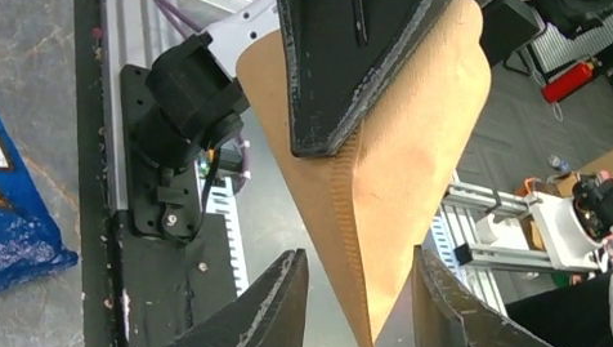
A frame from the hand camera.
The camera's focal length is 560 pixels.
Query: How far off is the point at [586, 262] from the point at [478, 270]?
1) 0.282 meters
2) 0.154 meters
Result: 1)
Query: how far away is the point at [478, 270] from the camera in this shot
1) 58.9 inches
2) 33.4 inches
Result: 2)
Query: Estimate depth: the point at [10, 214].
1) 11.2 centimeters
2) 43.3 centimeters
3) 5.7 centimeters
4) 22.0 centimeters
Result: 2)
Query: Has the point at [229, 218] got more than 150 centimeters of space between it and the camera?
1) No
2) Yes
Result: 1)
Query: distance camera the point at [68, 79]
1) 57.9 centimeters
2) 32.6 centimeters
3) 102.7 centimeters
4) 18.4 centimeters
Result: 1)
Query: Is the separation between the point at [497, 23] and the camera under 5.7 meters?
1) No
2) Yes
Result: 2)
